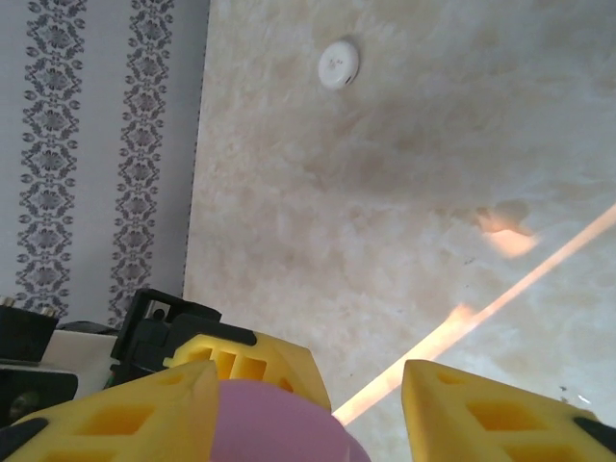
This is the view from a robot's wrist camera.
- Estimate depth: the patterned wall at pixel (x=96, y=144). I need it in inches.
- 24.0 in
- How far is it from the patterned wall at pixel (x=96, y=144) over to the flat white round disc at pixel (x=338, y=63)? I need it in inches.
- 17.1 in
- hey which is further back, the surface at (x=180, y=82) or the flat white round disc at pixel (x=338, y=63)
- the surface at (x=180, y=82)
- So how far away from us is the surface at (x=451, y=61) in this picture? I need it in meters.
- 0.329 m
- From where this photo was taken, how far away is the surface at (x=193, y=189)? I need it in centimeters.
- 65.9 cm
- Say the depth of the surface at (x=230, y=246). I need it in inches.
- 22.6 in
